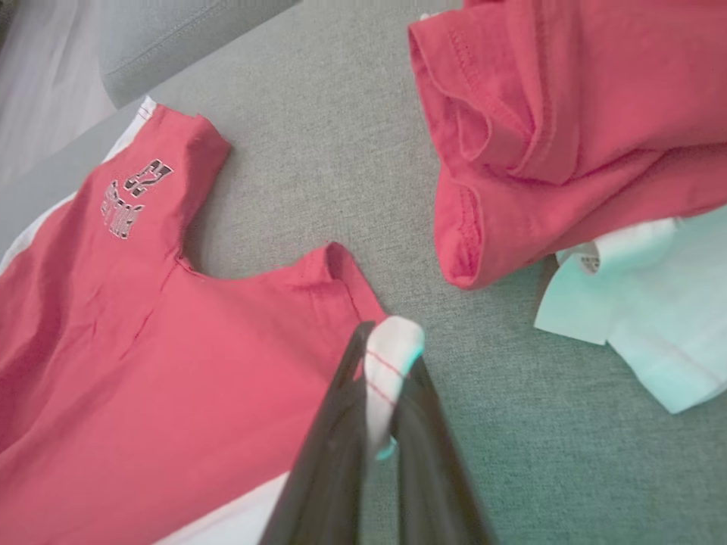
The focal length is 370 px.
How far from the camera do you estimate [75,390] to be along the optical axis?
21.2 cm

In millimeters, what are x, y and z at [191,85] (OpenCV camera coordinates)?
(-143, -155, 326)

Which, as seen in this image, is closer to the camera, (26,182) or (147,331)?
(147,331)

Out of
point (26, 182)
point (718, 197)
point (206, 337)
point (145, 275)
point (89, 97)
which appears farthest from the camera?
point (89, 97)

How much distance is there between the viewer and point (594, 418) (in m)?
0.130

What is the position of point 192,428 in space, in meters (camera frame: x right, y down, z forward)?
(-0.077, 0.071, 0.166)

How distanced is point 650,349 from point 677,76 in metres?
0.087

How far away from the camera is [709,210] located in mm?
113

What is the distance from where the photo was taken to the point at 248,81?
0.934 feet

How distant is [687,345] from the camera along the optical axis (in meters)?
0.120

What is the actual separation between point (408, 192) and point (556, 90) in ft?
0.287

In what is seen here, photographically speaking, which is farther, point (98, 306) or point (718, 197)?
point (98, 306)

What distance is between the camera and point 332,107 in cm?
22.9

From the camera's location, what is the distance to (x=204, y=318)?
189 millimetres

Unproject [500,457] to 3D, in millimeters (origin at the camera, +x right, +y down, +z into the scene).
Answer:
(54, 73, 139)

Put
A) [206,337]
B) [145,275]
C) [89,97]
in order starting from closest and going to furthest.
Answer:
1. [206,337]
2. [145,275]
3. [89,97]

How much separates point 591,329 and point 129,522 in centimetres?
21.1

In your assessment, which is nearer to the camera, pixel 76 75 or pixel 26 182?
pixel 26 182

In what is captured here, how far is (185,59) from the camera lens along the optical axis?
0.493 metres

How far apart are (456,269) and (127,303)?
0.200 metres

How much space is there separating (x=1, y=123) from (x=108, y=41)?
173.9 centimetres

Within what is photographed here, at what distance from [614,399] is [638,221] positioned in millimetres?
64

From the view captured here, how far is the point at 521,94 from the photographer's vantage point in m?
0.113
